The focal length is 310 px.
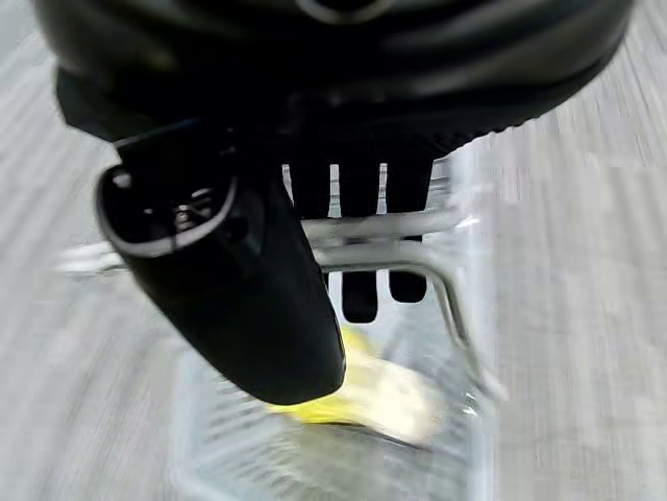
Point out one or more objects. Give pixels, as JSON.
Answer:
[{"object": "basket handle", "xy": [386, 238]}]

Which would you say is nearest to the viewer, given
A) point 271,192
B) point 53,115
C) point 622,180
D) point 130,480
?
point 271,192

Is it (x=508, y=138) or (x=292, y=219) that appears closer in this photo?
(x=292, y=219)

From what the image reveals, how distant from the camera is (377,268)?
10.8 cm

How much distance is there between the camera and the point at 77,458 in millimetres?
531

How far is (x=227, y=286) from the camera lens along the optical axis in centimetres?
6.1

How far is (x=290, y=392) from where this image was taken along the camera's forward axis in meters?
0.091

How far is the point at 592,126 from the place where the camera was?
82.6 cm

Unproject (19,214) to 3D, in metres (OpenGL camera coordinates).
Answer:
(-0.795, 0.115, -0.789)

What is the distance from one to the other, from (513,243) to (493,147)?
11.26 inches

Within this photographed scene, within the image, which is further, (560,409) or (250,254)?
(560,409)

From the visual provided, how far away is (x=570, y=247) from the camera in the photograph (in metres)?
0.662

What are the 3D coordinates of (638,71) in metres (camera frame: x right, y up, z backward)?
(0.928, 0.571, -0.928)

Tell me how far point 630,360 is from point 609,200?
36.5 centimetres

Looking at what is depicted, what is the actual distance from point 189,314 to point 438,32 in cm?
6.5

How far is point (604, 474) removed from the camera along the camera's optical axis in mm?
485

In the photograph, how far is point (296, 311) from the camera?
73 millimetres

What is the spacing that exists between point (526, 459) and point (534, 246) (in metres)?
0.403
